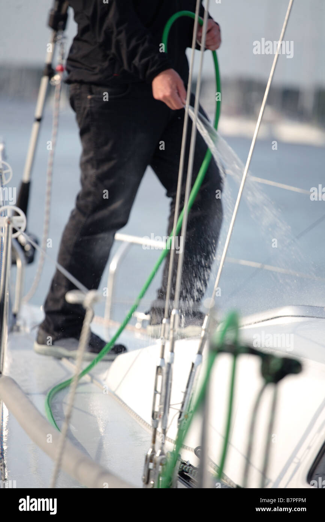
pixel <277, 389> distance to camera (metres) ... 2.16
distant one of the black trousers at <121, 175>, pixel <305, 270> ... black trousers at <121, 175>
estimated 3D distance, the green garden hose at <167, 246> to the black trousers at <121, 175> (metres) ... 0.36
